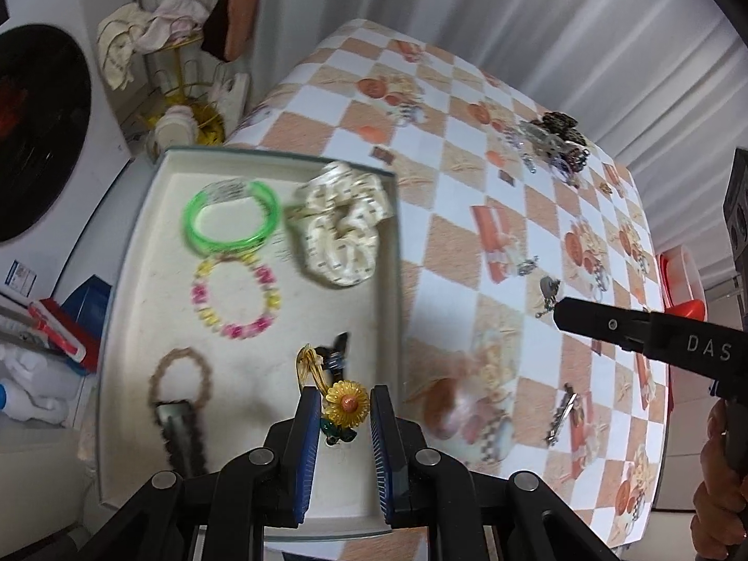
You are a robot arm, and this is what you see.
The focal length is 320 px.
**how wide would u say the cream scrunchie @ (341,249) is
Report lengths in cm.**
roughly 6.8 cm

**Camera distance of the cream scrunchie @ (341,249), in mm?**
roughly 241 mm

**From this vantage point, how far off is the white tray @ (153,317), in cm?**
roughly 21.6 cm

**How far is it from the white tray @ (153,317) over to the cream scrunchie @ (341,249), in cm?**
roughly 15.6 cm

